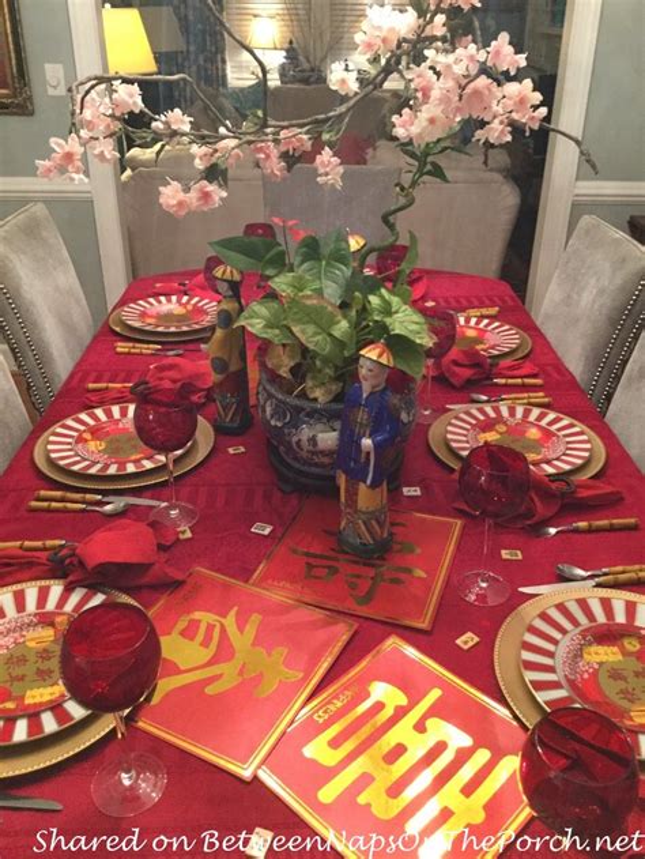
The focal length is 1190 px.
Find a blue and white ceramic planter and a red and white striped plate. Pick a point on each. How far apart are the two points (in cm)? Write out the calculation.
Blue and white ceramic planter: pixel (310, 434), depth ≈ 177.4 cm
Red and white striped plate: pixel (521, 434), depth ≈ 198.2 cm
Difference in the image plane ≈ 35.0 cm
Depth difference = 198.2 - 177.4 = 20.8 cm
Distance = √(difference in the image plane² + depth difference²) = √(35.0² + 20.8²) = 40.7 cm
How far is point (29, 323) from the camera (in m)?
2.369
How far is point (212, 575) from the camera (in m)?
1.659
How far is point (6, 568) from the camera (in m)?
1.656
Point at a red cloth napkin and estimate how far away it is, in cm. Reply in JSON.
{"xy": [555, 498], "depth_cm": 177.2}
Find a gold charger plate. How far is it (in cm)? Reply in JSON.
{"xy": [127, 478], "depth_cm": 186.8}
